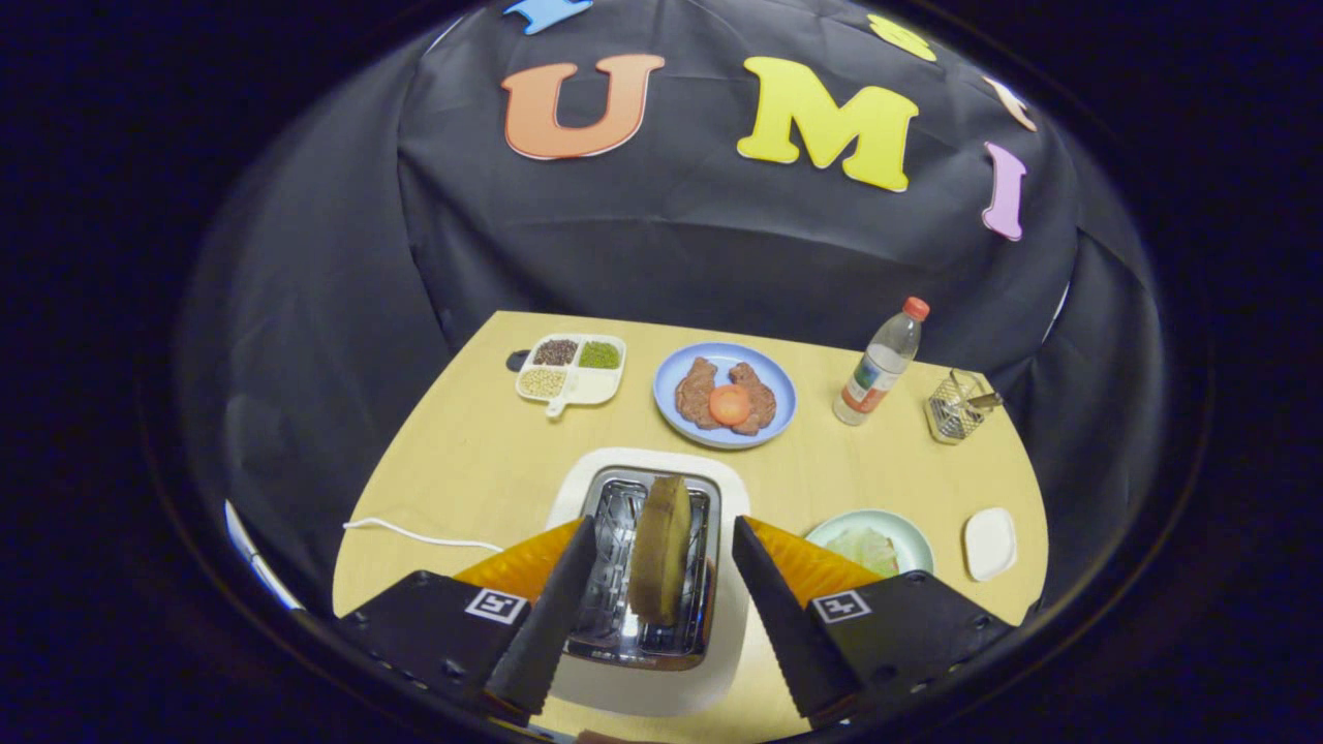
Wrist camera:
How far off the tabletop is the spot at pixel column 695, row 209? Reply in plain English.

It's 9.1 inches up.

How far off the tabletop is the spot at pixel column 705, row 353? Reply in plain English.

Its height is 0.8 inches.

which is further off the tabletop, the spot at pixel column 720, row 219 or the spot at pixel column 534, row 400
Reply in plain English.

It's the spot at pixel column 720, row 219.

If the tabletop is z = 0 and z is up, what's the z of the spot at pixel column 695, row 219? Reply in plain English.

It's 8.2 inches up.

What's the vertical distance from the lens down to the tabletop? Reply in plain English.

It's 14.2 inches up.

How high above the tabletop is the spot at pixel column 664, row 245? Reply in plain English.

It's 5.6 inches up.

